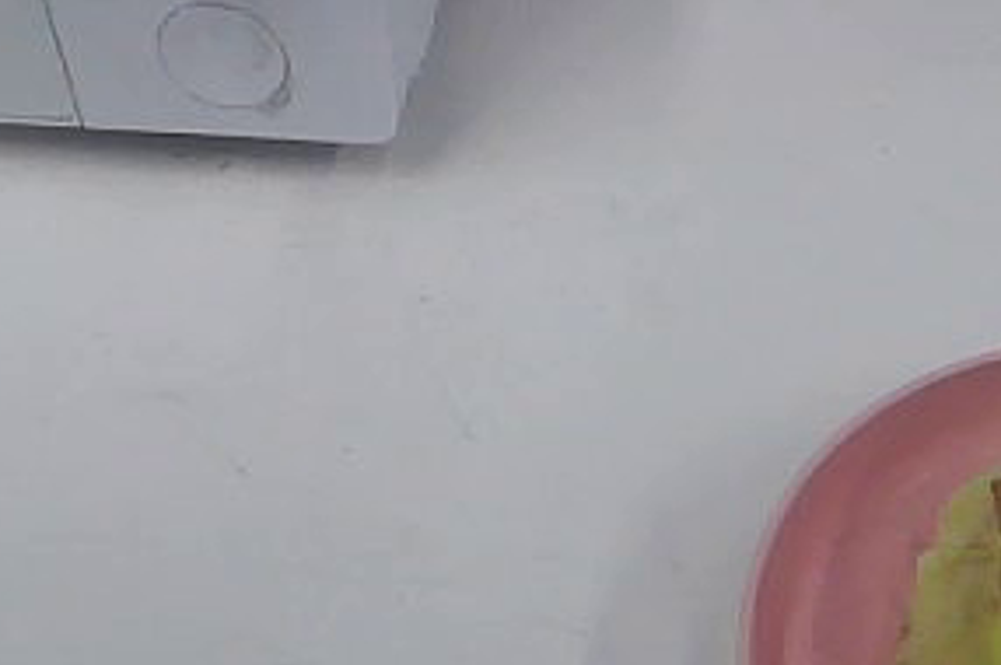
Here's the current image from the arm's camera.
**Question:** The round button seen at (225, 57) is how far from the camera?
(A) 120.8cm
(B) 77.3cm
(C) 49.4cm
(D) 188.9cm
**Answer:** (C)

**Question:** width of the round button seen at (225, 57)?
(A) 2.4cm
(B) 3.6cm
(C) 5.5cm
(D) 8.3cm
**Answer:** (B)

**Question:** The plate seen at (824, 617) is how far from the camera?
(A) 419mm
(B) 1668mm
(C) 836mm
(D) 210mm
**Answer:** (A)

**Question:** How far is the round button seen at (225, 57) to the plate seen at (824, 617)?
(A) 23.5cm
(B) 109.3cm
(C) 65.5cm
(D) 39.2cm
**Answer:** (A)

